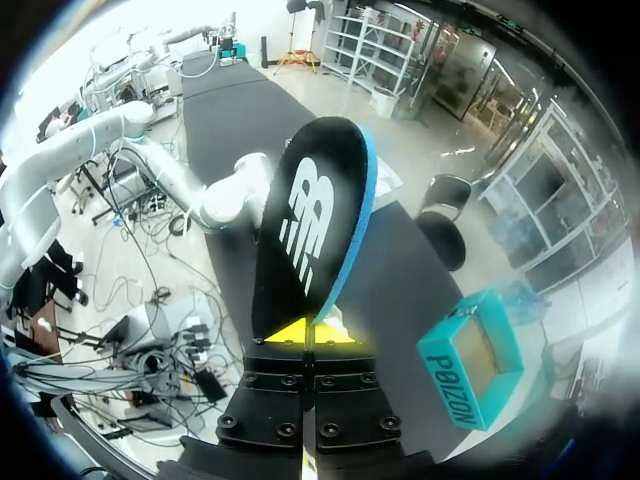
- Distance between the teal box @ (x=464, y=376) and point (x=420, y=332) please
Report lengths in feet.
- Roughly 0.7 feet
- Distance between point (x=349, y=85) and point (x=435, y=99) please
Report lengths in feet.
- Roughly 8.6 feet
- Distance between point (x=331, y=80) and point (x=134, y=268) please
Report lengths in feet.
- Roughly 14.6 feet
